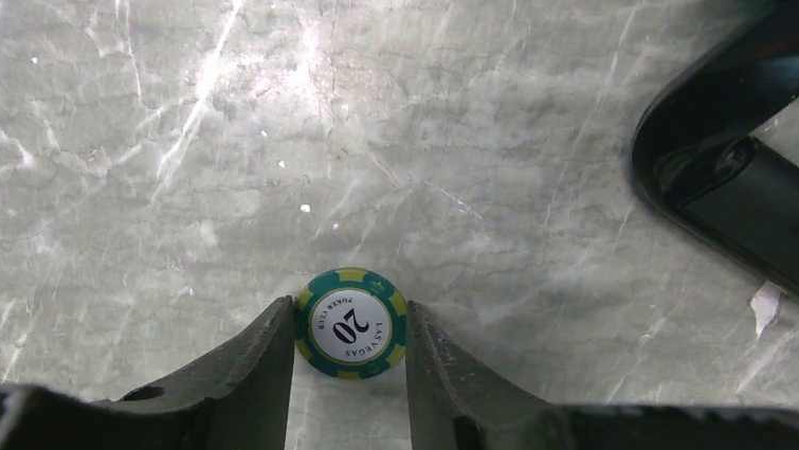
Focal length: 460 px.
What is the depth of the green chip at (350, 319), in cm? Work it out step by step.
Real span: about 3.8 cm
Edges: (350, 267), (350, 379)
Span in pixels = 379 - 267 = 112 px
Distance from the camera = focal length * real span / span in pixels = 460 * 3.8 / 112 = 15.6 cm
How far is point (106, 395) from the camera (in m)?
0.17
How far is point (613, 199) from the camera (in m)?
0.14
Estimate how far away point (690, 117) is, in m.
0.11
